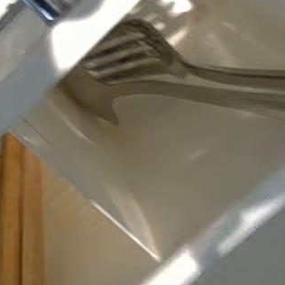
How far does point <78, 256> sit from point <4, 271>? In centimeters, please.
2.5 cm
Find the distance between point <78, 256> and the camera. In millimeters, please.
189 mm
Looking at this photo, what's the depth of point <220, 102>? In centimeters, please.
20.0 cm
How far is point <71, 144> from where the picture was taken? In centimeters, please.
18.7 cm
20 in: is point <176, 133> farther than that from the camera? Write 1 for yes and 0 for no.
0
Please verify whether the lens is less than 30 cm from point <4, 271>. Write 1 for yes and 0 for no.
1
